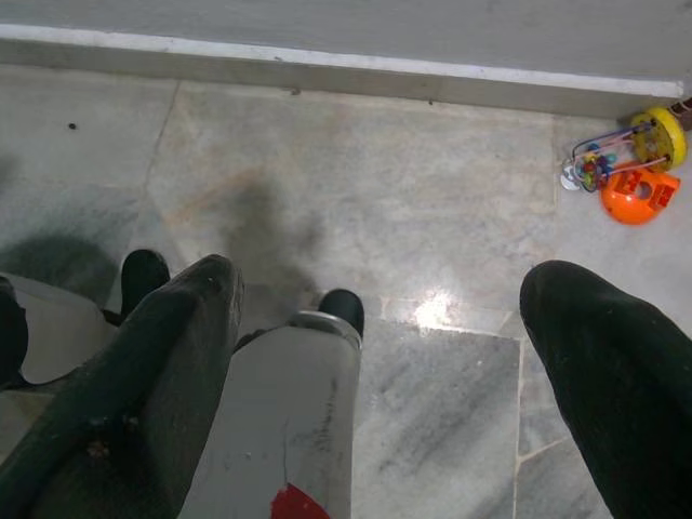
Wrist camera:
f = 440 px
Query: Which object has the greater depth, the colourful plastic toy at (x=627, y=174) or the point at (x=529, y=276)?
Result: The colourful plastic toy at (x=627, y=174)
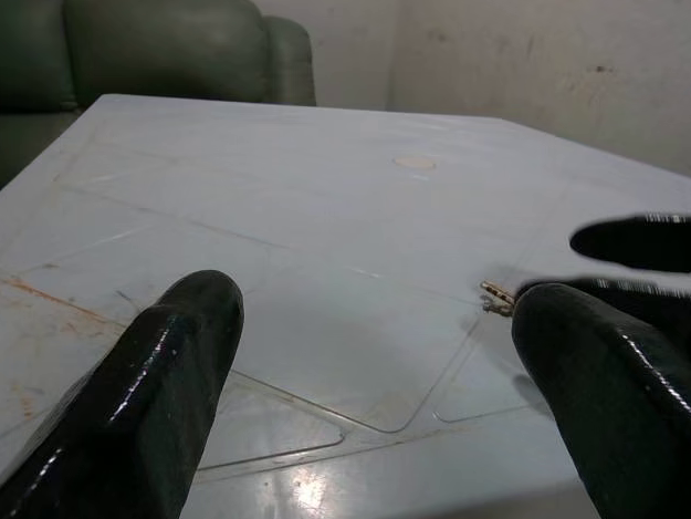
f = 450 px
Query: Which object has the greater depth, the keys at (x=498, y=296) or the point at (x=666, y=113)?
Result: The point at (x=666, y=113)
